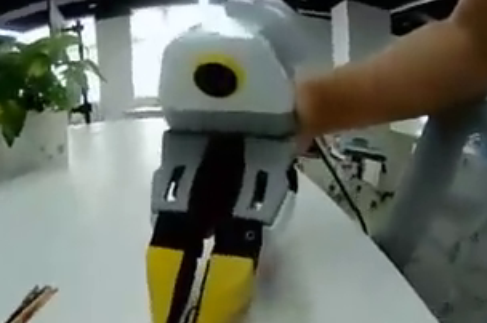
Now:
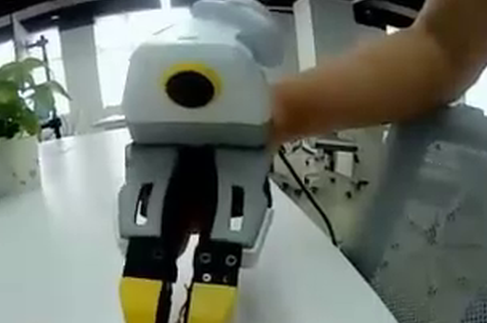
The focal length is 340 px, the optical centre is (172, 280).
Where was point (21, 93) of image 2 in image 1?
[54, 68]
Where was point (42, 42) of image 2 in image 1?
[78, 27]
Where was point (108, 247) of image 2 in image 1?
[131, 218]
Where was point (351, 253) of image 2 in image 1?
[380, 242]
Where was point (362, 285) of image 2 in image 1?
[392, 274]
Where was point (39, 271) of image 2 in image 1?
[58, 236]
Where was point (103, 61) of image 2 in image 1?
[137, 51]
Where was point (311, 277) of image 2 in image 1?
[340, 262]
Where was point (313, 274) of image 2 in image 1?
[342, 259]
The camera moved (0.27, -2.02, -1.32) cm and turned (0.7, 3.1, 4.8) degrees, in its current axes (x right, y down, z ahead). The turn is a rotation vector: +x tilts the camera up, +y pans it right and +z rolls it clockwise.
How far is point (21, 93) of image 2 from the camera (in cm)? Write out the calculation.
Same point in image 1: (54, 68)
Lens distortion: too large to triangulate
Depth ≈ 56.0 cm
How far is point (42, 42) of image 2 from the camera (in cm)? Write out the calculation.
Same point in image 1: (78, 27)
Lens distortion: too large to triangulate
Depth ≈ 166.0 cm
